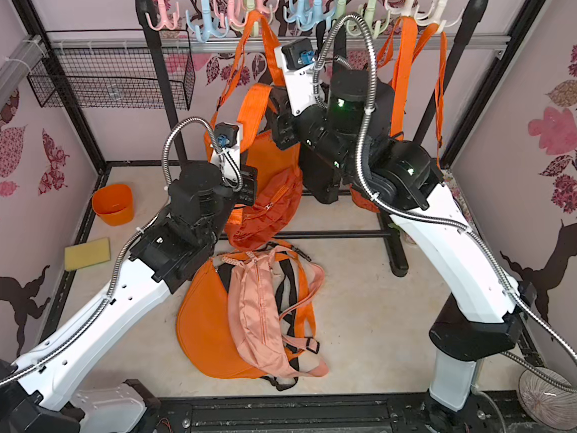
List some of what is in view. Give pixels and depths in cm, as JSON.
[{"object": "orange plastic cup", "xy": [109, 200], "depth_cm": 112.6}, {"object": "black wire basket", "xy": [161, 77], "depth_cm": 71.6}]
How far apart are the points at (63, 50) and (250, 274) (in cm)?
73.9
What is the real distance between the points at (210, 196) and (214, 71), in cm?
66.1
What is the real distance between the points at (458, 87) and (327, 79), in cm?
39.9
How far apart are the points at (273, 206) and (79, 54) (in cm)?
63.2
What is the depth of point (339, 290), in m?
0.938
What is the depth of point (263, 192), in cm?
87.8
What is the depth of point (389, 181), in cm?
41.3
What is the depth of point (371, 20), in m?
0.631
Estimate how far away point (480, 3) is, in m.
0.614
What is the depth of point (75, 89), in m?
1.066
